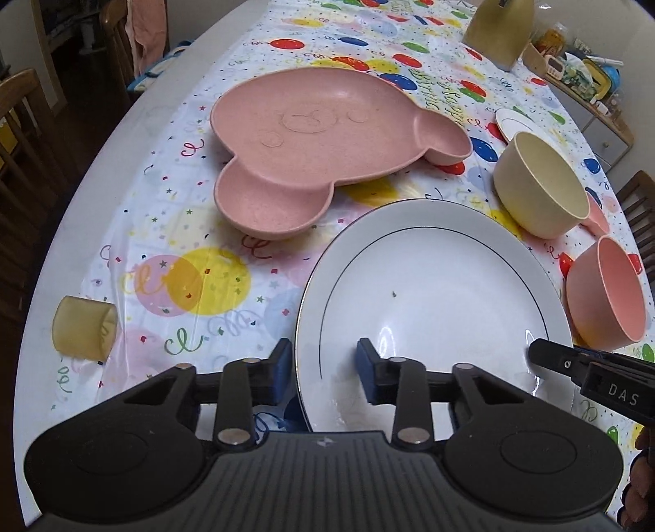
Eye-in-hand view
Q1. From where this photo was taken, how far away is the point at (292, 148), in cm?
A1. approximately 23.9 cm

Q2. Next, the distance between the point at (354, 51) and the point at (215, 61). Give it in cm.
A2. approximately 19.9 cm

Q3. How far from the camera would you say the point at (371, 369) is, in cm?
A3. approximately 11.5 cm

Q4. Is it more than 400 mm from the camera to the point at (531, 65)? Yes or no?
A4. yes

